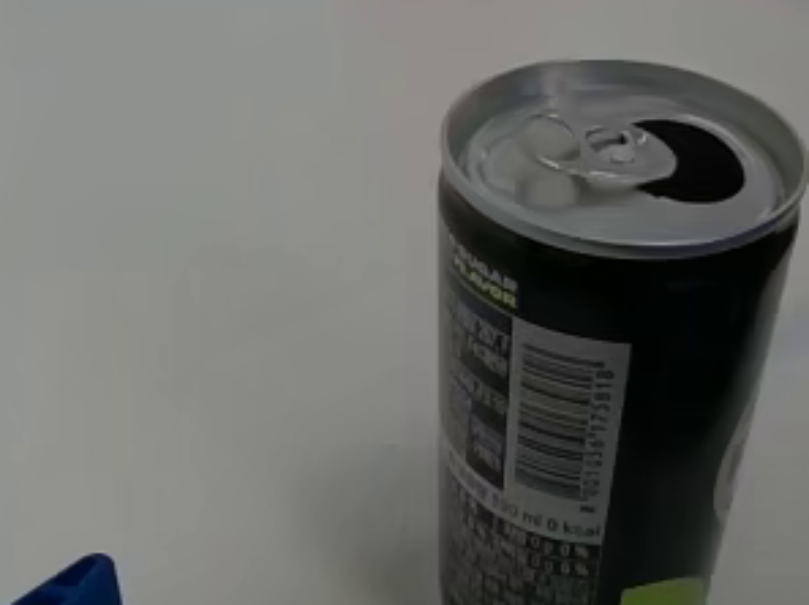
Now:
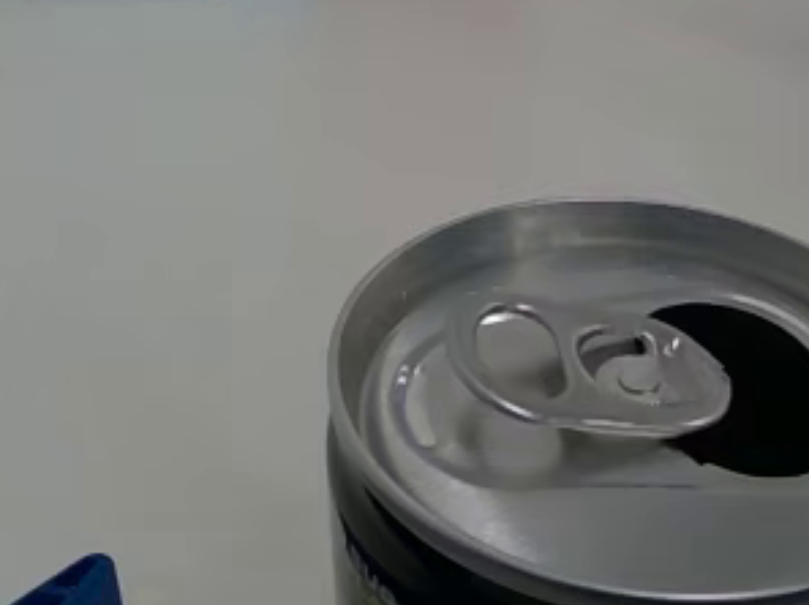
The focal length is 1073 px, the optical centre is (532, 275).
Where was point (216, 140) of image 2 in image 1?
[267, 54]
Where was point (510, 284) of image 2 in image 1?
[545, 106]
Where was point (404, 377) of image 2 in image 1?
[485, 154]
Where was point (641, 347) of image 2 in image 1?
[624, 140]
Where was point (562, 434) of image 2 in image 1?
[576, 182]
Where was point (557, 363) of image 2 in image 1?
[574, 148]
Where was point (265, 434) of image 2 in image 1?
[337, 276]
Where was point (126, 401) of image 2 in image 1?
[225, 255]
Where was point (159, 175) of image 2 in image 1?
[223, 83]
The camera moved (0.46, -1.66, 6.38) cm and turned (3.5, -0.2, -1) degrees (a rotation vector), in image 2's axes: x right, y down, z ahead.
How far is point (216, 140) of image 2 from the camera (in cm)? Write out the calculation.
In image 1: (267, 54)
Lens distortion: small
Corrected for the turn = (267, 54) rotated by (-3.5, 0.2, 1) degrees = (277, 117)
Parallax in x = 277 - 216 = 61 px
Pixels from centre = 277 - 532 = -255 px
Depth = (focal length * move right - pixels from centre * move ahead) / parallax = (1073 * 0.46 - (-255) * 6.38) / 61 = (493.58 - (-1626.9)) / 61 = 2120.48 / 61 = 34.8 cm
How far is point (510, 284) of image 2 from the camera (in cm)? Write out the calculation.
In image 1: (545, 106)
Lens distortion: small
Corrected for the turn = (545, 106) rotated by (-3.5, 0.2, 1) degrees = (551, 173)
Parallax in y = 173 - 284 = -111 px
Pixels from centre = 173 - 275 = -102 px
Depth = (focal length * move down - pixels from centre * move ahead) / parallax = (1073 * (-1.66) - (-102) * 6.38) / (-111) = (-1781.18 - (-650.76)) / (-111) = -1130.42 / (-111) = 10.2 cm
